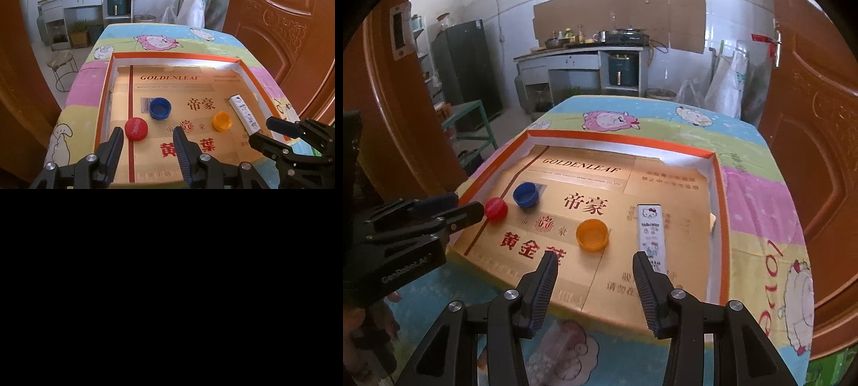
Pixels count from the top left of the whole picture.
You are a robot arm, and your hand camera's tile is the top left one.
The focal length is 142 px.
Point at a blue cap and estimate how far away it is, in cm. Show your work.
Location: (160, 108)
Endpoints: (149, 108), (171, 108)
Size in the image = 171 - 149 = 22 px
Real size ~ 3.1 cm
Depth = focal length * real size / size in the image = 142 * 3.1 / 22 = 20.0 cm
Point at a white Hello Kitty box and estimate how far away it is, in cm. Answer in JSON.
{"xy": [244, 113], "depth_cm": 19.7}
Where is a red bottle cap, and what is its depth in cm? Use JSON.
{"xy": [136, 129], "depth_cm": 17.1}
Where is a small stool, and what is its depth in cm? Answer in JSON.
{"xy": [63, 61], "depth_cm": 96.1}
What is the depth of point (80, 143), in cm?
16.3
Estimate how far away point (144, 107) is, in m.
0.207
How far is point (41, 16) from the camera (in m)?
1.292
